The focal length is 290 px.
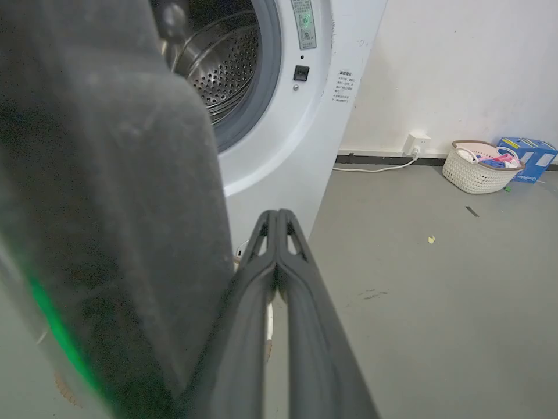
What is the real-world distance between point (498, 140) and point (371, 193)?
0.802m

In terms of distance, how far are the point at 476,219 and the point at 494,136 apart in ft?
1.753

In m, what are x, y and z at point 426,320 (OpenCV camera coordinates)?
(0.370, 0.279, 0.707)

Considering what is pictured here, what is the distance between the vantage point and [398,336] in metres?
0.663

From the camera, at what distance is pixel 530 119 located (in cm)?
129.0

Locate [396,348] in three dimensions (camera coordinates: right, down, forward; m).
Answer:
(0.264, 0.314, 0.637)

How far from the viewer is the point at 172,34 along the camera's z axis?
675 mm

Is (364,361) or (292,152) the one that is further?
(364,361)

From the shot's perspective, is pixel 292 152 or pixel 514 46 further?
pixel 514 46

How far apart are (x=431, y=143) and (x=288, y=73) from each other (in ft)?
3.586

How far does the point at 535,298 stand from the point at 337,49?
0.925 meters

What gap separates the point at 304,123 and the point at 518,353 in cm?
75.8

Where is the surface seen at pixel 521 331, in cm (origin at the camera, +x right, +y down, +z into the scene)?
(63.0, 31.9, 70.9)

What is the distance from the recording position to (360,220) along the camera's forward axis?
966mm

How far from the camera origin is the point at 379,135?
1.189 meters

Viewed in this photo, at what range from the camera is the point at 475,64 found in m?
1.055

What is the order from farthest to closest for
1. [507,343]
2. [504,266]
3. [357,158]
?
1. [357,158]
2. [504,266]
3. [507,343]

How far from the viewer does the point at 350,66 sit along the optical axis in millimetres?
422

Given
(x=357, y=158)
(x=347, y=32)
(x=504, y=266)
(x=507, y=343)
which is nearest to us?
(x=347, y=32)

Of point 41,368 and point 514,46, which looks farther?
point 514,46

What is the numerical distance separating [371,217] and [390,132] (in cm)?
43.5

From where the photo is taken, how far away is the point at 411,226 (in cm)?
98.3

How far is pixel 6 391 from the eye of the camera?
45.9cm
